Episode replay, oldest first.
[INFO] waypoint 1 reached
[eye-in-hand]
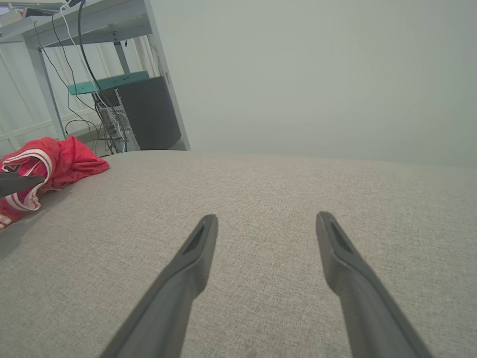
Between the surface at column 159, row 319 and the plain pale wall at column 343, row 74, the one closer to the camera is the surface at column 159, row 319.
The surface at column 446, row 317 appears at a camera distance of 12.7 cm.
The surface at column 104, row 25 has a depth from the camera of 98.0 cm.
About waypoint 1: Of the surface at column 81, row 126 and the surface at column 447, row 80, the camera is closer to the surface at column 447, row 80.
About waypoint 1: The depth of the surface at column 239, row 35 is 67.1 cm.
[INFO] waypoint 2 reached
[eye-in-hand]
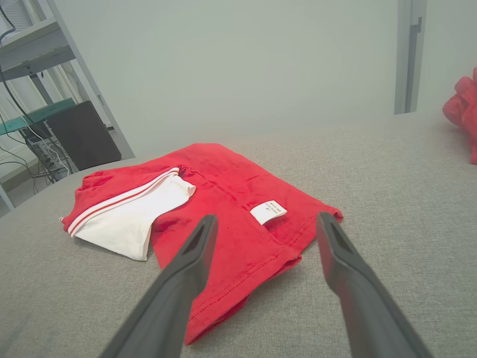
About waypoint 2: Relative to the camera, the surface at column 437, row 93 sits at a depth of 65.7 cm.
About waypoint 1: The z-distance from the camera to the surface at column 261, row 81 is 69.7 cm.
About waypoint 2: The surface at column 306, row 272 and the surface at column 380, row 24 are 70.6 cm apart.
